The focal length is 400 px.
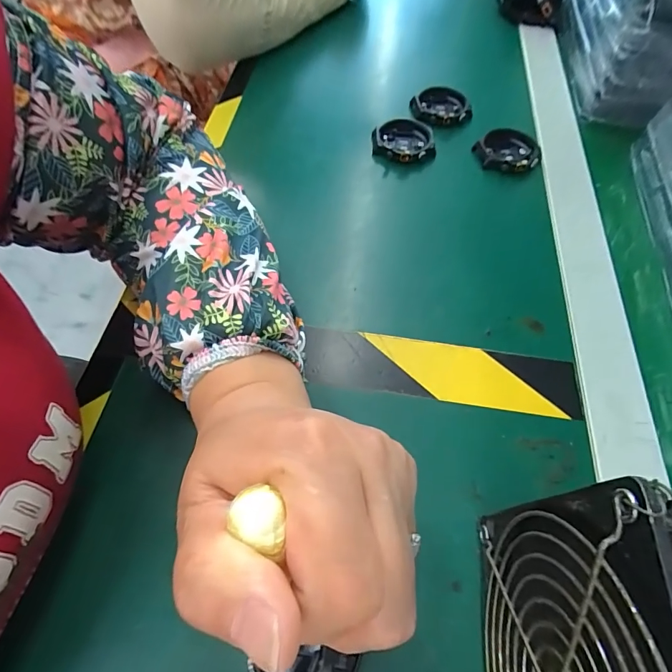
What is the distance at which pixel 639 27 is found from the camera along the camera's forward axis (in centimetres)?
35.0

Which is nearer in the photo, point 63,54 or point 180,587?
point 180,587

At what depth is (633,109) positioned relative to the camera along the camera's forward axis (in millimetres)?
386

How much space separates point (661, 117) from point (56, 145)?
464mm

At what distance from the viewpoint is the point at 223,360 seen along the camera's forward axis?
0.571 ft

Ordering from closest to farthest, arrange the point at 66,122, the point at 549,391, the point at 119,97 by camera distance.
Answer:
the point at 66,122 < the point at 119,97 < the point at 549,391

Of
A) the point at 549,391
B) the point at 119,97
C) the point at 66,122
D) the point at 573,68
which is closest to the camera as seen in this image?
the point at 66,122

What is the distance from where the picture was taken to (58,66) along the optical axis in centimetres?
17.7

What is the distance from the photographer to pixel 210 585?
0.087m

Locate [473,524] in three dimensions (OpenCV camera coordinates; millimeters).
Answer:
(72, 99, 209)

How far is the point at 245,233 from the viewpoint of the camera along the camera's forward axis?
0.217 metres

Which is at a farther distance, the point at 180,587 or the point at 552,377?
the point at 552,377

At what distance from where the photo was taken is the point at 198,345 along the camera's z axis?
17.9 centimetres

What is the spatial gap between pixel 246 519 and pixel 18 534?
0.117 m

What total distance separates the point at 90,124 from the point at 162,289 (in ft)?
0.273

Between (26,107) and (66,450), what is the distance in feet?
0.478

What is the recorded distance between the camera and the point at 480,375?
25.1cm

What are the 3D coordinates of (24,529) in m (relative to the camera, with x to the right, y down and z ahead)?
(-0.119, 0.074, 0.153)

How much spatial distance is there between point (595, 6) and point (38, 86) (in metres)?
0.540

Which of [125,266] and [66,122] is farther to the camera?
[125,266]

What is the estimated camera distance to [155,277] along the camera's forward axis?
0.628 feet

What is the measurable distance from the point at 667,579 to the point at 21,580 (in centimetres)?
21.9

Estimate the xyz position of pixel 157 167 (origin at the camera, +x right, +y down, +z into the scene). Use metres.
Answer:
(-0.096, -0.091, 0.215)
